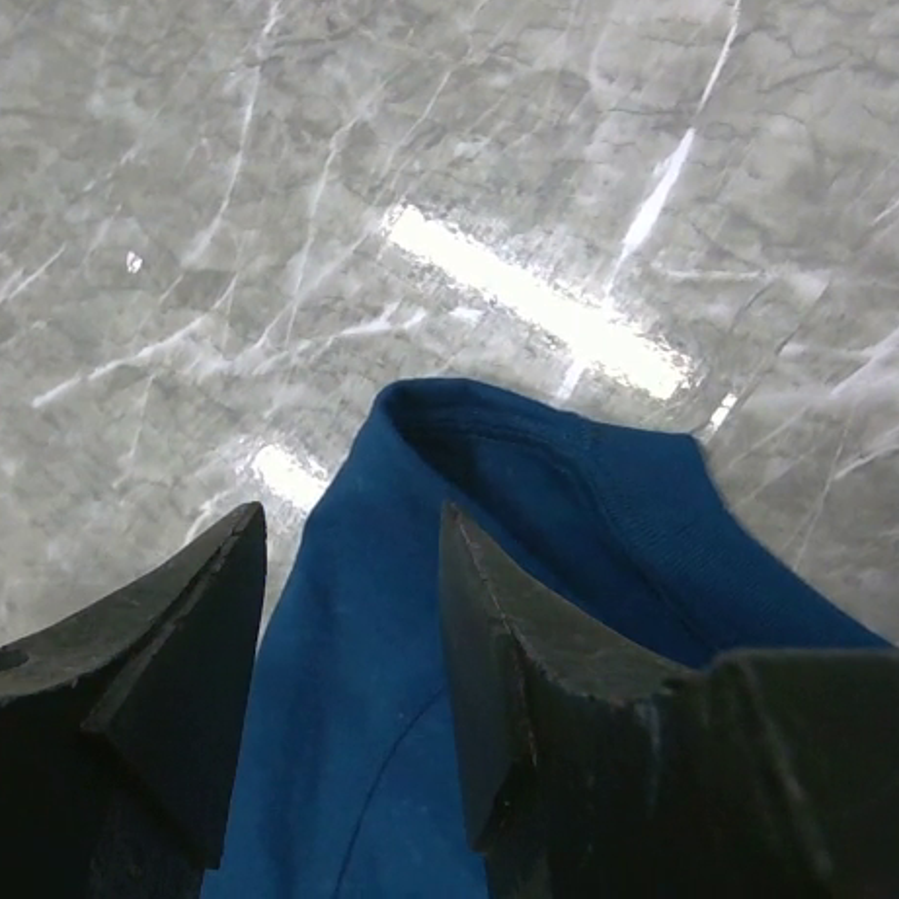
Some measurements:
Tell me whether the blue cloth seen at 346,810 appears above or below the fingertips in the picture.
In the picture, the blue cloth seen at 346,810 is below the fingertips.
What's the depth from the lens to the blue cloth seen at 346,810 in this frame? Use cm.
As far as I can tell, the blue cloth seen at 346,810 is 20.5 cm from the camera.
